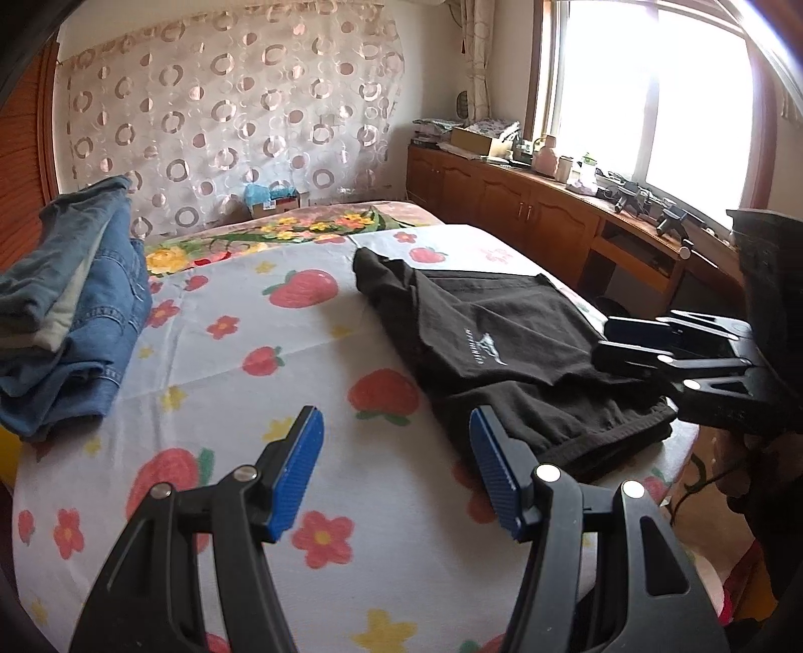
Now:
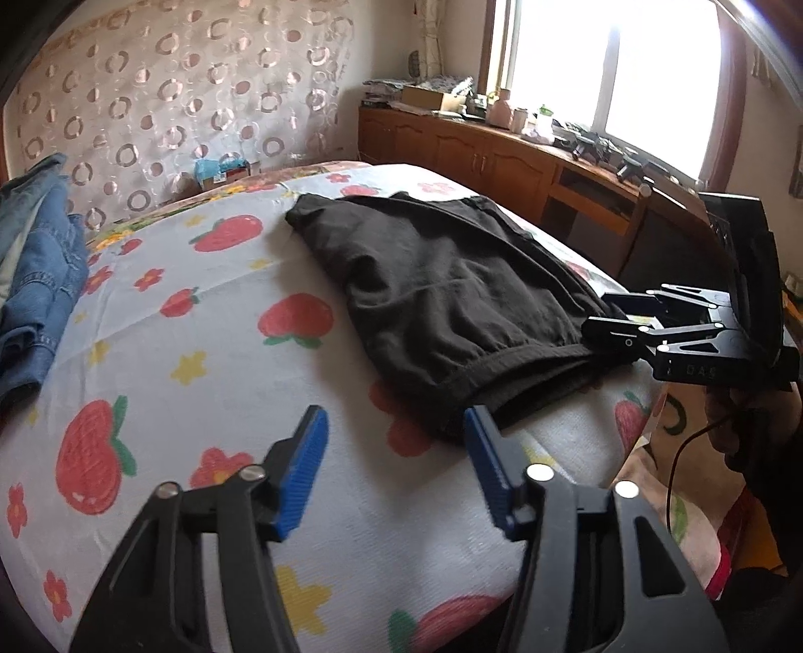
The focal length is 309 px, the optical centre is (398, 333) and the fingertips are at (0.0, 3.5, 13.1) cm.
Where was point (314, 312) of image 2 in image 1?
[400, 390]
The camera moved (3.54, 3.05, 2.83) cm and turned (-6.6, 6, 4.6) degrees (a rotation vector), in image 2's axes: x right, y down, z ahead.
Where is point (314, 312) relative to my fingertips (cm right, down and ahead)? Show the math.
Match in image 1: (400, 390)
Lens distortion: small
With the camera's turn undone = (400, 390) rotated by (6.6, -6, -4.6) degrees = (371, 355)
Parallax in x = 371 − 314 = 57 px
Pixels from centre = 371 − 398 = -27 px
Depth = (focal length × move right − pixels from centre × move ahead) ÷ parallax = (309 × 3.54 − (-27) × 2.83) ÷ 57 = (1093.86 − (-76.41)) ÷ 57 = 1170.27 ÷ 57 = 20.5 cm
Right of the camera ≈ -5.8 cm
Down from the camera ≈ -1.5 cm
Offset = (right, down, depth) − fingertips = (-5.8, -1.5, 20.5) − (0.0, 3.5, 13.1) = (-5.8, -5.0, 7.4) cm
If I closed now, would that point be between the fingertips? no
